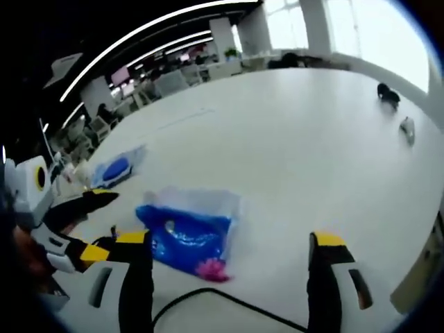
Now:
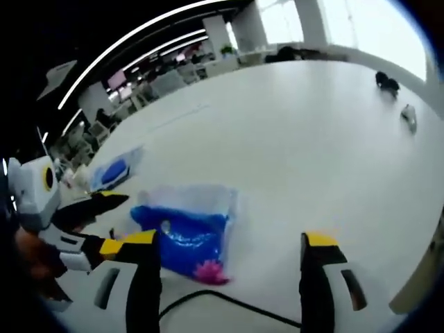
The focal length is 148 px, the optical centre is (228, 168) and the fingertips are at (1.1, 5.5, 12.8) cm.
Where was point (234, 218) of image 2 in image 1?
[237, 221]
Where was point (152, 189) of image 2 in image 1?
[160, 190]
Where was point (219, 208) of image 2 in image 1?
[223, 211]
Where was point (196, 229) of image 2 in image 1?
[200, 229]
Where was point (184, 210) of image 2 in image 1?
[190, 211]
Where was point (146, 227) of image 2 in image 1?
[149, 225]
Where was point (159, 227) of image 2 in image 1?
[162, 227]
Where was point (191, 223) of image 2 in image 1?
[195, 224]
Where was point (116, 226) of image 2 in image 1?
[118, 223]
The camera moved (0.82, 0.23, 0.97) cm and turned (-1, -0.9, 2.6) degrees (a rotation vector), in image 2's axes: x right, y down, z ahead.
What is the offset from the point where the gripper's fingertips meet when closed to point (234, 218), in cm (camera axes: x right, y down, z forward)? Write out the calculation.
Match in image 1: (237, 221)
Lens distortion: small
Without the rotation = (237, 221) rotated by (1, 0.9, -2.6) degrees = (242, 218)
Parallax in x = 242 - 234 = 8 px, too small to triangulate
Depth by eye: about 16.5 cm
Right of the camera: about 0.7 cm
Down from the camera: about 5.8 cm
Offset = (right, down, depth) - fingertips = (0.7, 5.8, 16.5) - (1.1, 5.5, 12.8) = (-0.4, 0.3, 3.7) cm
Would the fingertips close on that exact spot? no
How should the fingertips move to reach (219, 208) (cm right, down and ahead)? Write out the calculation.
Match in image 1: (223, 211)
Lens distortion: small
Without the rotation = (223, 211) rotated by (1, 0.9, -2.6) degrees = (227, 208)
Parallax in x = 227 - 219 = 8 px, too small to triangulate
Depth by eye: about 13.4 cm
Right of the camera = (x - centre x) * depth / focal length = (219 - 228) * 13.4 / 148 = -0.8 cm
Down from the camera = (y - centre y) * depth / focal length = (208 - 168) * 13.4 / 148 = 3.6 cm
Offset = (right, down, depth) - fingertips = (-0.8, 3.6, 13.4) - (1.1, 5.5, 12.8) = (-1.9, -1.9, 0.6) cm
Would the fingertips close on that exact spot? no
